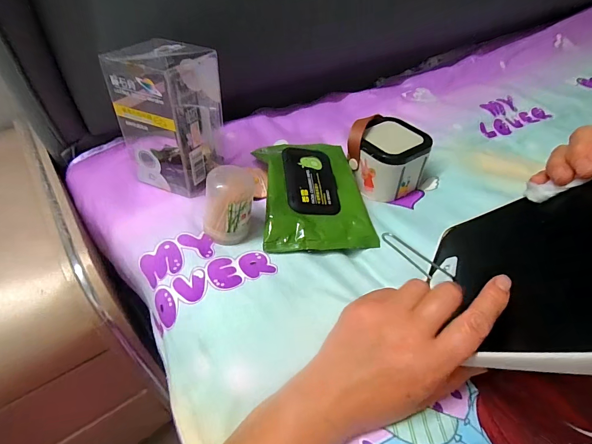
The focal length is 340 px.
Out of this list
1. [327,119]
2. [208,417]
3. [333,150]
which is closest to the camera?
[208,417]

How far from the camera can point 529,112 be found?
1.919 feet

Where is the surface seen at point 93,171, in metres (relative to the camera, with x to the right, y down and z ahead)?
(-0.242, -0.061, 0.413)

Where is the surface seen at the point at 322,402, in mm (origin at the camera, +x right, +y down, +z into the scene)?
(18, 120, 225)

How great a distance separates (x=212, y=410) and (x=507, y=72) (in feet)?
2.749

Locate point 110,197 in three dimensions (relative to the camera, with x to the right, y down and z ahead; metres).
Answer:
(-0.205, -0.027, 0.382)

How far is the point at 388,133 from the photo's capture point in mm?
417

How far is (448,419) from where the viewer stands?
0.234 meters

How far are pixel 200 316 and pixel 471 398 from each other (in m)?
0.225

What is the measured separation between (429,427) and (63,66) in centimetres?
49.3

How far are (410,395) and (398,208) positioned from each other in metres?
0.242

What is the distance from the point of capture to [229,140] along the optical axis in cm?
46.5

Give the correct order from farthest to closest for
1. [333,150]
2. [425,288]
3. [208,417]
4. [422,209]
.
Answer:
[333,150]
[422,209]
[208,417]
[425,288]

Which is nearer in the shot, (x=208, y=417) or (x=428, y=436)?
(x=428, y=436)

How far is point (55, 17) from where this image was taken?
1.170ft

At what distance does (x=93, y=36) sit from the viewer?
37.7cm

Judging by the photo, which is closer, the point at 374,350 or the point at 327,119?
the point at 374,350

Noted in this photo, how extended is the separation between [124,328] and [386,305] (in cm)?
26.7

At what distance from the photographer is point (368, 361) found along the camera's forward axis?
0.722 ft

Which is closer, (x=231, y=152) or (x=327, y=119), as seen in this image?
(x=231, y=152)

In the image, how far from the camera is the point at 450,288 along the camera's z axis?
0.738 ft

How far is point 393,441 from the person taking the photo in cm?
22.7

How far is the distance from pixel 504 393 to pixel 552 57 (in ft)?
2.836
